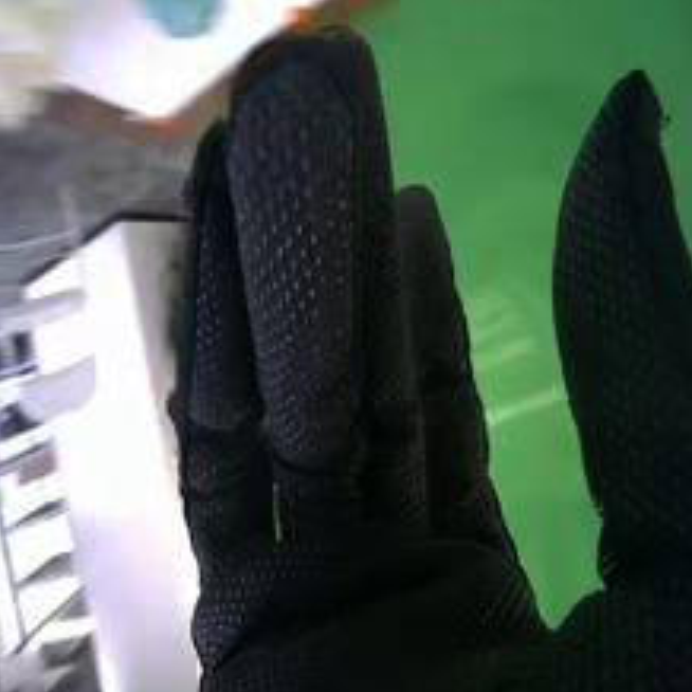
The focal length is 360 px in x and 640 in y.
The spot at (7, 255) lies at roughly 8.0 ft from the camera.
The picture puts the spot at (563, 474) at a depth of 3.5 ft.
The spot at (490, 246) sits 3.4 ft from the camera.
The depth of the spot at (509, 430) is 3.6 ft.
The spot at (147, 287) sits 8.9 ft from the camera.
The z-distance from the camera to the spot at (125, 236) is 8.7 ft.
